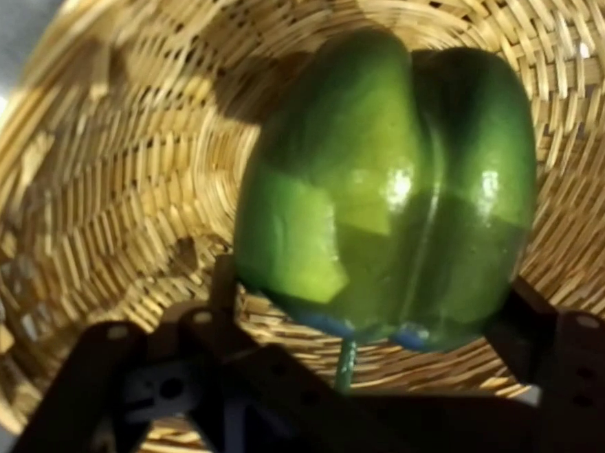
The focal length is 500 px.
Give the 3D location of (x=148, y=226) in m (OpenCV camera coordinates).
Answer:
(-0.053, 0.000, 0.170)

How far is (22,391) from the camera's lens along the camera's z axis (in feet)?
0.394

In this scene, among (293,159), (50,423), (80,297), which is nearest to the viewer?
(50,423)

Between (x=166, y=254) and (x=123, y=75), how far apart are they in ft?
0.220

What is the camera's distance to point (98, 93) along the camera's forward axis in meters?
0.126

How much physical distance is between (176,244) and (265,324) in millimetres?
45

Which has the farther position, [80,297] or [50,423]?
[80,297]

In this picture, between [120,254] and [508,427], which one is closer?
[508,427]

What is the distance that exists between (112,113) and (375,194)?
7.6 centimetres

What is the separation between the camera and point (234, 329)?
11.4 cm

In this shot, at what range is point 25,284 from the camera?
0.411ft

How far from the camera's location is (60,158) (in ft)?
0.416

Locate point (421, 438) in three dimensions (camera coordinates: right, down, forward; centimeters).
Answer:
(2.0, 3.6, 8.6)

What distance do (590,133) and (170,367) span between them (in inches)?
6.59

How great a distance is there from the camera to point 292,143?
0.392 ft

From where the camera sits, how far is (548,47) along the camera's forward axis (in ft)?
0.601

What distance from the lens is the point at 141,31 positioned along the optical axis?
12.6 centimetres

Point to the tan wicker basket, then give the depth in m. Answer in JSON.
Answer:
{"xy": [103, 207], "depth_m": 0.151}
